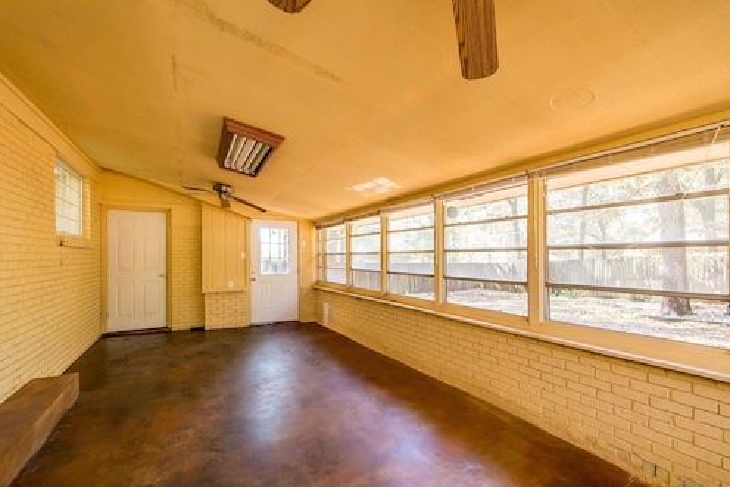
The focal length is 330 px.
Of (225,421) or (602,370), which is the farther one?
(225,421)

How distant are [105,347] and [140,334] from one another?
2.66ft

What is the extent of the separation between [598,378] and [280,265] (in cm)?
596

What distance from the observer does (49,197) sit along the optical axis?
3668mm

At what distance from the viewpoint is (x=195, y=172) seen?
4785mm

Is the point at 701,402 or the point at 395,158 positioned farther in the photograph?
the point at 395,158

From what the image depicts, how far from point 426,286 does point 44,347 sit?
391cm

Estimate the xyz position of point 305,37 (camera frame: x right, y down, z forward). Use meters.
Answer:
(-0.26, -0.96, 1.62)

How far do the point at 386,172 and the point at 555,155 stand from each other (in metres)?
1.56

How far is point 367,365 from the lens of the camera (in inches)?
162

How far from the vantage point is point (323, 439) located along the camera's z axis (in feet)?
8.00

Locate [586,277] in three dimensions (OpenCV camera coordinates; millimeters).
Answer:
(1650, 253, 2210)

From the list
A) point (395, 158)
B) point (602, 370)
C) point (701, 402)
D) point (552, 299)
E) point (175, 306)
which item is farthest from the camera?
point (175, 306)

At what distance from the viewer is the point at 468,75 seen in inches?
39.9

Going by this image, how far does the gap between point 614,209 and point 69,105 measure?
4515 millimetres

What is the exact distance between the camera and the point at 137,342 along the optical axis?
5.57 meters

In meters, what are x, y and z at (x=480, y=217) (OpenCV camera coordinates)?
(1.19, -0.26, 3.17)

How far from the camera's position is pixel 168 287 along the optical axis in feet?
21.0

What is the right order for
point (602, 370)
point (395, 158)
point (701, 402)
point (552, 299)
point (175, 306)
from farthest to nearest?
point (175, 306) → point (395, 158) → point (552, 299) → point (602, 370) → point (701, 402)

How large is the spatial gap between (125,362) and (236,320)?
2134 mm

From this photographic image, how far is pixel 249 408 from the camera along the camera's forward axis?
3.02m

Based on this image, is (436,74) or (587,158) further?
(587,158)

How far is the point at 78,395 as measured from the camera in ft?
11.3
